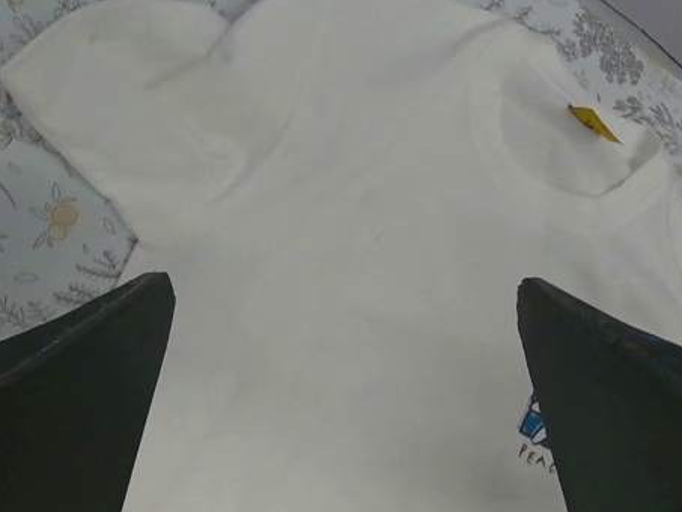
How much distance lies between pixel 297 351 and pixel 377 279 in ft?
0.234

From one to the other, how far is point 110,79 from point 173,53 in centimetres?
4.3

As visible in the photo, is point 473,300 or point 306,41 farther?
point 473,300

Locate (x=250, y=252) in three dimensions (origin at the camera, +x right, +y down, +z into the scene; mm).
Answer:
(-56, -3, 367)

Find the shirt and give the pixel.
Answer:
[360, 182]

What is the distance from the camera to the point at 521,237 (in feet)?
1.452

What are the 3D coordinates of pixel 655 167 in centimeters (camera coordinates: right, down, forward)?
(25.7, -7.2, 47.3)

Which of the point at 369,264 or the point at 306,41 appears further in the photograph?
the point at 369,264

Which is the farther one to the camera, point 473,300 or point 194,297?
point 473,300

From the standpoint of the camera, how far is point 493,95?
426mm

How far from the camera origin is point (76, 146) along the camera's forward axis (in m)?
0.297

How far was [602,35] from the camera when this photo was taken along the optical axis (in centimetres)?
46.5

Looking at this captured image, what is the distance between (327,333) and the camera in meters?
0.389

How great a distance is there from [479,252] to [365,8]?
188 millimetres

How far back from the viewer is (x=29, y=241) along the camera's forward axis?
322 millimetres

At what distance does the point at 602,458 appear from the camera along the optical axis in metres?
0.102

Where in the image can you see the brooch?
(530, 417)

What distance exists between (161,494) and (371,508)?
139 millimetres

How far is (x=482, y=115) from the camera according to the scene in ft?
1.390
